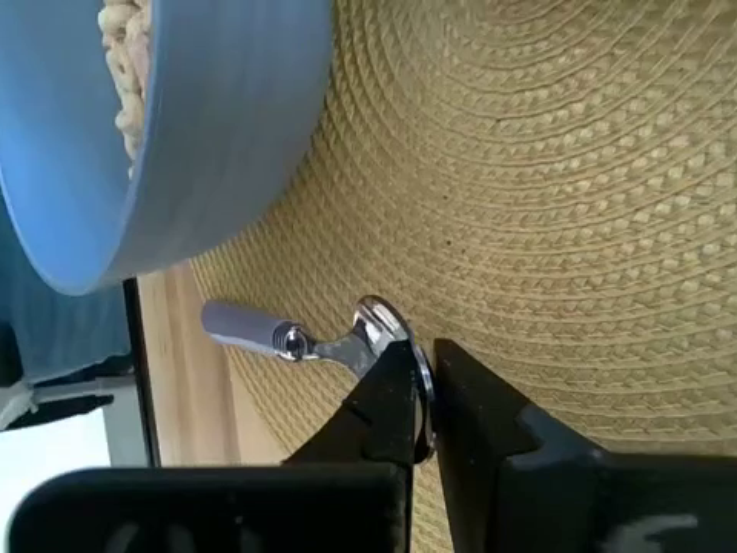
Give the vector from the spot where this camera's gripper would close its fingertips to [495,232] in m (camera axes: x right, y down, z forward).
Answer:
(0.021, -0.030, 0.020)

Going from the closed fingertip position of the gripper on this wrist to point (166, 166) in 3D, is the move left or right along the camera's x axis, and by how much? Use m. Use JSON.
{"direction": "left", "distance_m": 0.053}

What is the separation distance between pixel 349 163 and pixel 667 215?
0.09 m

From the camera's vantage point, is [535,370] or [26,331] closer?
[535,370]

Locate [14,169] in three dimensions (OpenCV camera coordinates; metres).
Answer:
(-0.129, -0.039, 0.182)

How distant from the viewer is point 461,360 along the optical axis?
0.305ft

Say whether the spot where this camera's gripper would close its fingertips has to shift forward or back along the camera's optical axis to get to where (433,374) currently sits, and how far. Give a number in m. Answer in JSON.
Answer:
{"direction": "back", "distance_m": 0.018}

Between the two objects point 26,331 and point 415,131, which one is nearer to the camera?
point 415,131

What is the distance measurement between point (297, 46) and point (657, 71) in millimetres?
78

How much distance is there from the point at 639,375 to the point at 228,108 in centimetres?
10.7

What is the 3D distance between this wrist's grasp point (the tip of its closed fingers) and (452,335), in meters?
0.04

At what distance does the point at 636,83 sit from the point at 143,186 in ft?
0.34

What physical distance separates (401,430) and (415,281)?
8.5 centimetres

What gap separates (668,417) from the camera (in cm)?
10.5

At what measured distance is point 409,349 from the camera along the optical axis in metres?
0.10

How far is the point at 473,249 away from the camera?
0.439 feet

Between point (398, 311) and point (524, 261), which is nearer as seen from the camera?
point (524, 261)

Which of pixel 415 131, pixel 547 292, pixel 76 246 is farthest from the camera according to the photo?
pixel 76 246

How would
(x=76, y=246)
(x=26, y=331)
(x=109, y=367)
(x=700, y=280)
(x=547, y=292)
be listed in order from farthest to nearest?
(x=109, y=367) > (x=26, y=331) > (x=76, y=246) > (x=547, y=292) > (x=700, y=280)

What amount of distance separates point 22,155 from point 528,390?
194mm

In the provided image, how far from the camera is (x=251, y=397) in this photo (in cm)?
22.2

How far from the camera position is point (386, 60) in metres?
0.15

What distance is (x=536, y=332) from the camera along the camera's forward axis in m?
0.12

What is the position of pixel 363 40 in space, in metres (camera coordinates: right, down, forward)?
(-0.002, -0.072, 0.152)

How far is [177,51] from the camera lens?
0.09m

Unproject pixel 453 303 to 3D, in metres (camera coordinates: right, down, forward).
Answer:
(0.024, 0.008, 0.140)

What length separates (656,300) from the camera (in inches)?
4.11
